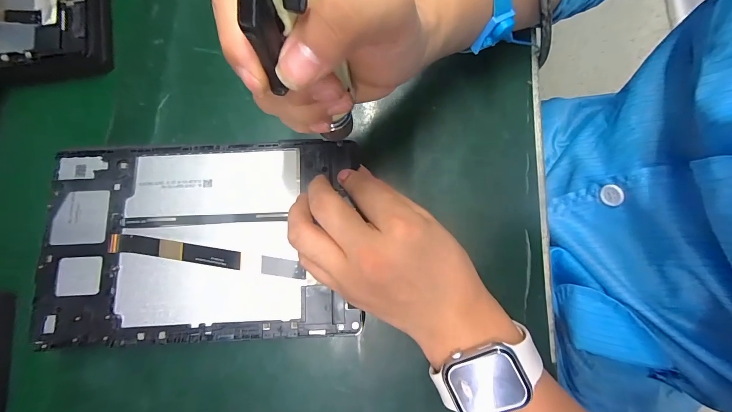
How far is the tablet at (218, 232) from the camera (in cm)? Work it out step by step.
Endpoints: (32, 330), (364, 315)
True size ≈ 25.5 cm
Size in pixels = sqrt((364 - 32)^2 + (330 - 315)^2) = 332 px
Focal length ≈ 320 px
Distance = focal length * true size / size in pixels = 320 * 25.5 / 332 = 24.6 cm
